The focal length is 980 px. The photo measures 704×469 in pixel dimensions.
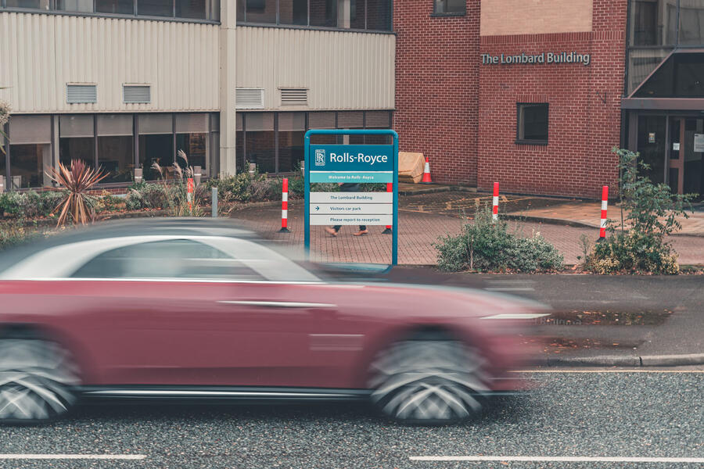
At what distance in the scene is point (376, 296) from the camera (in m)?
7.67

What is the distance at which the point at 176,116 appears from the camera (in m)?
24.1

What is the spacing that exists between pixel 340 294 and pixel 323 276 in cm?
29

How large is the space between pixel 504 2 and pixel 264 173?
7788 mm

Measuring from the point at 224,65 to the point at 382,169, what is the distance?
37.9ft

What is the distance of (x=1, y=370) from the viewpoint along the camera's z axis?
752 centimetres

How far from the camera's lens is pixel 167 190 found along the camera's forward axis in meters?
19.7

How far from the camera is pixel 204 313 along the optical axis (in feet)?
24.7

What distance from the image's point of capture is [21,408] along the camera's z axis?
25.0ft

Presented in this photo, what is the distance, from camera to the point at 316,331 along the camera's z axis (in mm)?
7559

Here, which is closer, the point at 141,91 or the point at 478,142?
the point at 141,91

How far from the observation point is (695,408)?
8.39 meters

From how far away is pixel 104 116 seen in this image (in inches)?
891

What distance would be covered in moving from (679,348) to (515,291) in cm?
311

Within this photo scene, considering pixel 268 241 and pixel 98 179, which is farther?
pixel 98 179

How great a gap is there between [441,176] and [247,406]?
21296 mm

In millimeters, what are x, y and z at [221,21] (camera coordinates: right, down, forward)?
(-3248, -5316, 24531)

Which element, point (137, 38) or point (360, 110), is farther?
point (360, 110)

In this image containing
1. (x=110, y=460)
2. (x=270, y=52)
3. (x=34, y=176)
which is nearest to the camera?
(x=110, y=460)

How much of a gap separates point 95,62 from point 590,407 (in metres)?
16.6

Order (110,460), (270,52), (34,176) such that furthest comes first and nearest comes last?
(270,52) → (34,176) → (110,460)

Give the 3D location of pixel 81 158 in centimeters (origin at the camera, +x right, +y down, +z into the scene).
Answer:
(-613, -173, 2233)

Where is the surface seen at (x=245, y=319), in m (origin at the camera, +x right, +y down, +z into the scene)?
(-0.82, 0.65, 7.53)
